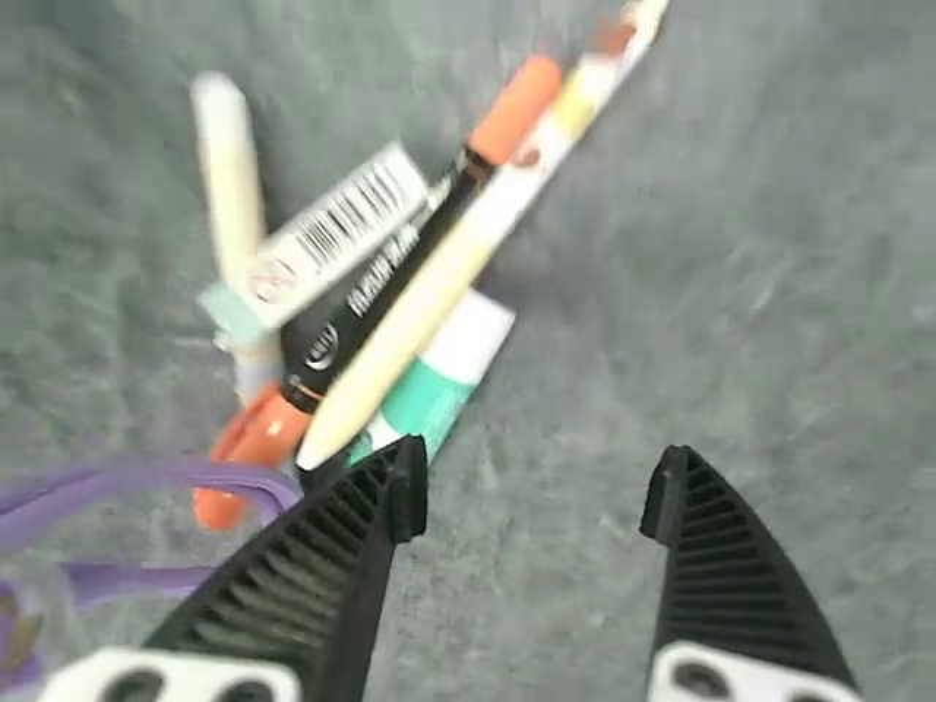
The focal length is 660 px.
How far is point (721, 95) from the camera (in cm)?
17.1
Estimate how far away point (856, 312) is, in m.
0.177
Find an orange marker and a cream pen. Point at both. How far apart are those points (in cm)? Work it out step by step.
Orange marker: pixel (261, 438), depth ~ 16.6 cm
Cream pen: pixel (465, 249), depth ~ 15.4 cm
Gap across the image ~ 6.9 cm
Depth gap = 16.6 - 15.4 = 1.2 cm
Total distance = sqrt(gap across the image**2 + depth gap**2) = sqrt(6.9**2 + 1.2**2) = 7.0 cm
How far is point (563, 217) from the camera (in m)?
0.175
